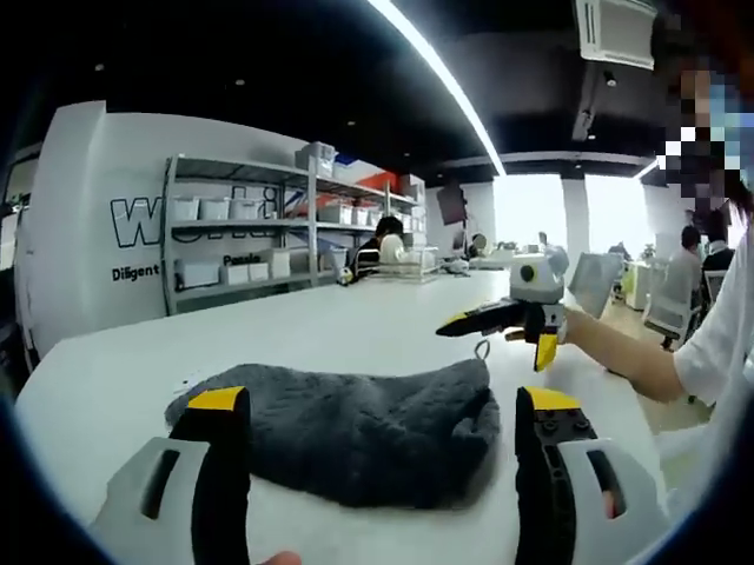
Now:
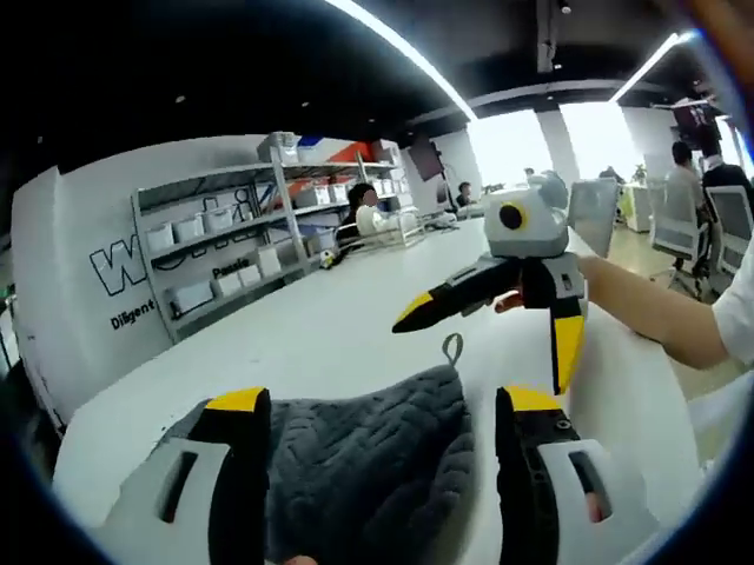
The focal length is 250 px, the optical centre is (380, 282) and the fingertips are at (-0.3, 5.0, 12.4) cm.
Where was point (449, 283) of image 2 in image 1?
[478, 310]
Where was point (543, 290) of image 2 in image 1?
[538, 327]
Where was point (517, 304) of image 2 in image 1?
[521, 337]
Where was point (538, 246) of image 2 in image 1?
[541, 295]
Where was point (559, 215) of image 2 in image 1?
[558, 277]
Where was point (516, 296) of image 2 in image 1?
[521, 331]
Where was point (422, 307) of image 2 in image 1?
[457, 322]
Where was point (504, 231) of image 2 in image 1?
[521, 282]
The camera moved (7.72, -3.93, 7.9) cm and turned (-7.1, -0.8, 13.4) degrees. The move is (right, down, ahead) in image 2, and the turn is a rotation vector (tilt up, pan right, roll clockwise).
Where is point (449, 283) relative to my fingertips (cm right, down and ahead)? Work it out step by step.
Match in image 1: (478, 310)
Lens distortion: too large to triangulate
Depth by eye ~ 23.7 cm
Right of the camera ~ 6.7 cm
Down from the camera ~ 0.1 cm
From the fingertips = (right, down, depth) - fingertips = (6.7, 0.1, 23.7) - (-0.3, 5.0, 12.4) = (7.0, -4.9, 11.3) cm
Would closing now pinch that exact spot? no
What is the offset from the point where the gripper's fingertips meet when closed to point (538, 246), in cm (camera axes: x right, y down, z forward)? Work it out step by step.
Match in image 1: (541, 295)
Lens distortion: too large to triangulate
Depth by eye ~ 18.3 cm
Right of the camera ~ 13.6 cm
Down from the camera ~ -3.1 cm
From the fingertips = (right, down, depth) - fingertips = (13.6, -3.1, 18.3) - (-0.3, 5.0, 12.4) = (13.9, -8.1, 5.9) cm
Would closing now pinch that exact spot? no
